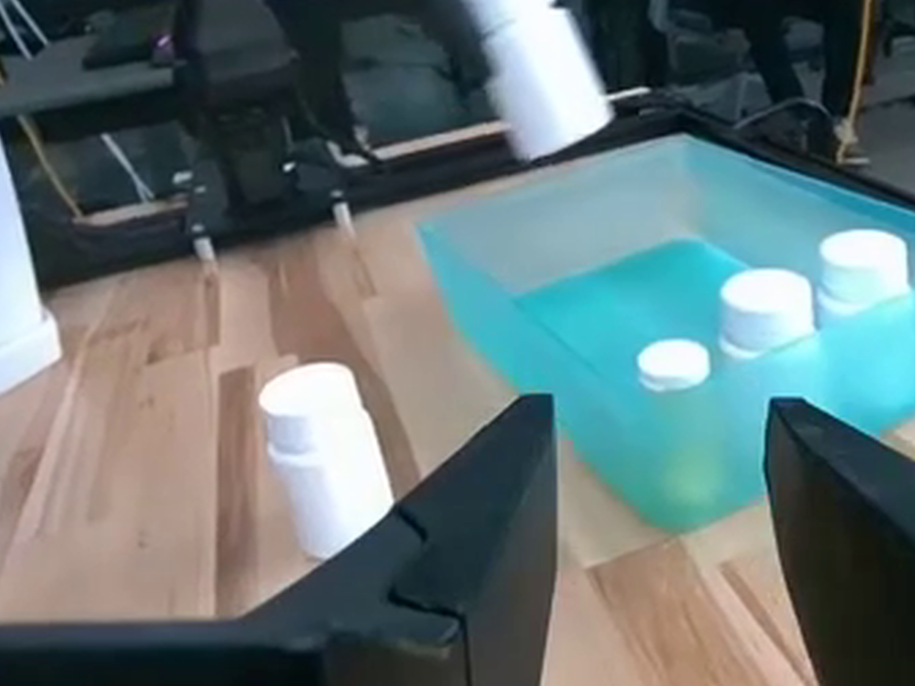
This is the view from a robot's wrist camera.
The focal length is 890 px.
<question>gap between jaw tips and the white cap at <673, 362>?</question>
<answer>22.4 cm</answer>
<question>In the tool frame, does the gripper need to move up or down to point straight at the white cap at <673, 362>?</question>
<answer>down</answer>
